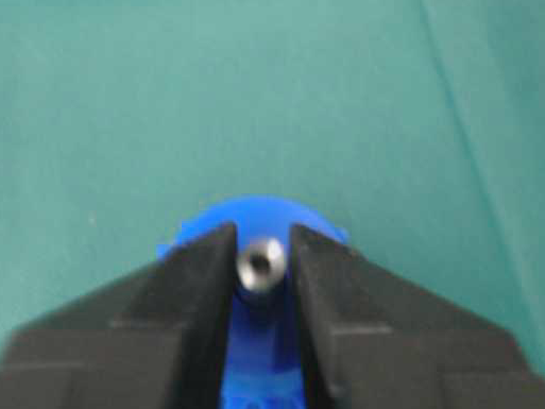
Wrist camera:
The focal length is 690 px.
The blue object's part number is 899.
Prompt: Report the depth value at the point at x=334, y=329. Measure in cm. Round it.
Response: 10 cm

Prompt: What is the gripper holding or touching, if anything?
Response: The gripper's fingers are around a small shiny metal piece with a round end.

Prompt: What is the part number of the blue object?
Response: 899

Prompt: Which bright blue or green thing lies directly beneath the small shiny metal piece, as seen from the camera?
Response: A bright blue object with a rounded top is beneath the small shiny metal piece.

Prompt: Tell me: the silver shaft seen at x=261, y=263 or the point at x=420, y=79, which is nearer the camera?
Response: the silver shaft seen at x=261, y=263

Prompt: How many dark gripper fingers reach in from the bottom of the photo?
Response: There are two dark gripper fingers.

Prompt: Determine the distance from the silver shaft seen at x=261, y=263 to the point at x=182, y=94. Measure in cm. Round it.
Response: 13 cm

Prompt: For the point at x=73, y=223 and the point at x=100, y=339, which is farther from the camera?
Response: the point at x=73, y=223

